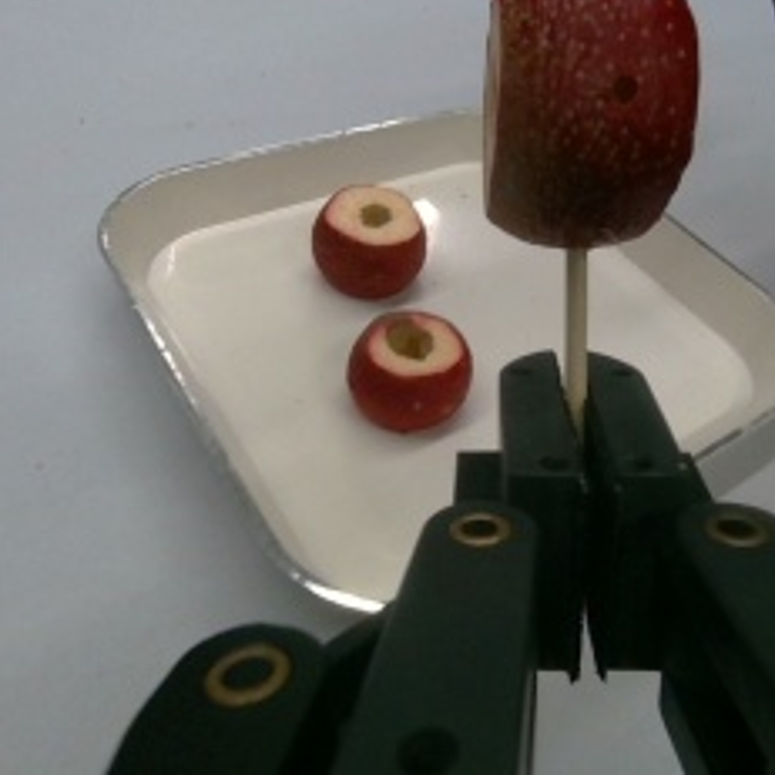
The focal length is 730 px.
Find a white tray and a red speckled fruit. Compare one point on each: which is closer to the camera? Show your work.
White tray: at (206, 229), depth: about 21.4 cm
Red speckled fruit: at (407, 364), depth: about 16.4 cm
Depths: 16.4 < 21.4
Closer to the camera: red speckled fruit
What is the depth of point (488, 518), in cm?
7.2
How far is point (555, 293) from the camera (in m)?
0.219
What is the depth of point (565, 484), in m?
0.077
